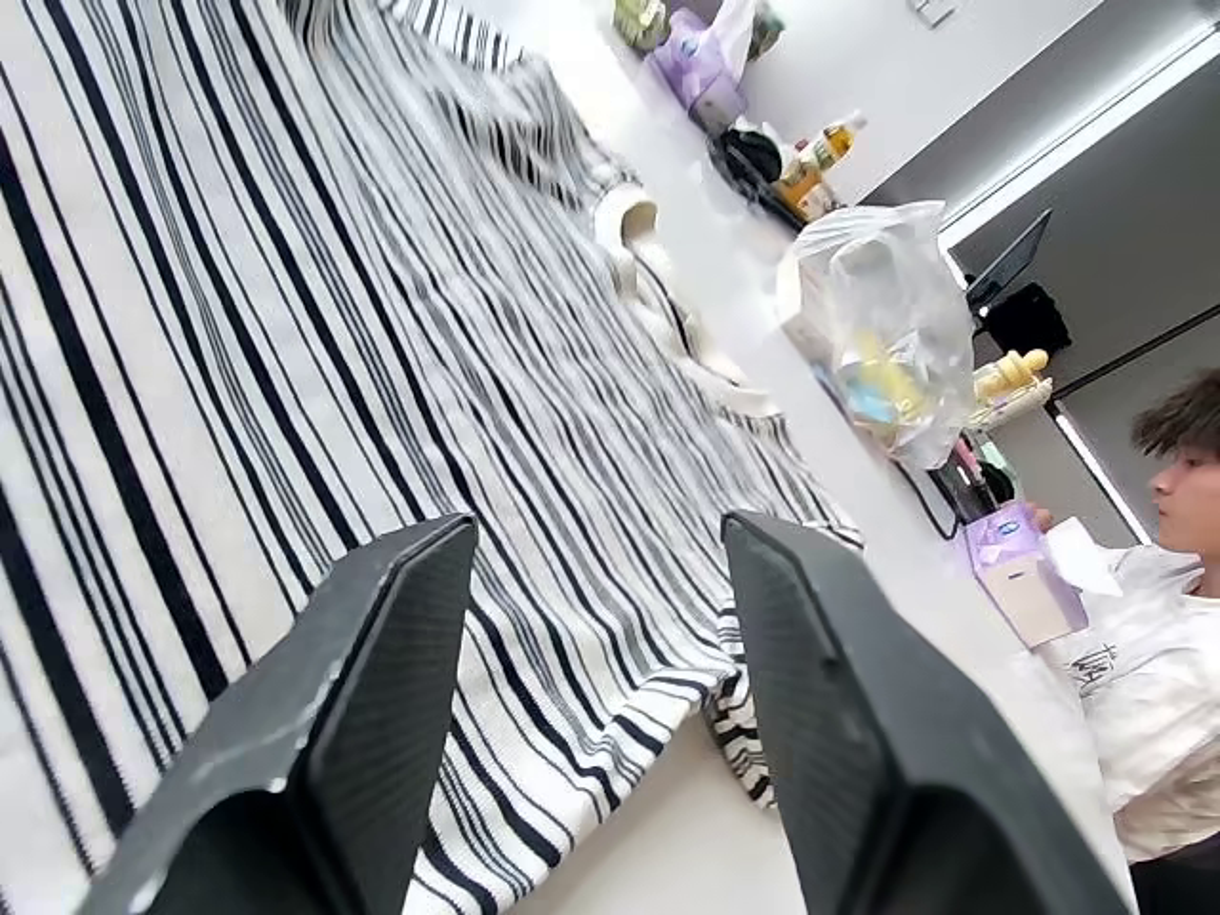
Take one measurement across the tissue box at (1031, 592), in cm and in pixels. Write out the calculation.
Real size ≈ 14.8 cm
Endpoints: (987, 516), (1057, 636)
Apparent size = √((1057 − 987)² + (636 − 516)²) = 139 px
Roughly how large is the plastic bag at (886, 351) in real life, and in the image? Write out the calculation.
Real size ≈ 25.7 cm
Endpoints: (851, 209), (914, 464)
Apparent size = √((914 − 851)² + (464 − 209)²) = 263 px
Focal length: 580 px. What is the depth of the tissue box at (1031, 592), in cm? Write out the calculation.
Depth = focal length × real size / apparent size = 580 × 14.8 / 139 = 61.8 cm
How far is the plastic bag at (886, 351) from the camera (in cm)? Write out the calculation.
Depth = focal length × real size / apparent size = 580 × 25.7 / 263 = 56.7 cm
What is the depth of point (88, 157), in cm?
12.2
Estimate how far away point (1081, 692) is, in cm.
74.7
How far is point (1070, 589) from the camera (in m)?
0.60
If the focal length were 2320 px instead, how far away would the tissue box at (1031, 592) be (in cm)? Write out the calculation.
Depth = focal length × real size / apparent size = 2320 × 14.8 / 139 = 247.0 cm
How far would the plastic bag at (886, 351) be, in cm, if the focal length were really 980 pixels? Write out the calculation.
Depth = focal length × real size / apparent size = 980 × 25.7 / 263 = 95.8 cm
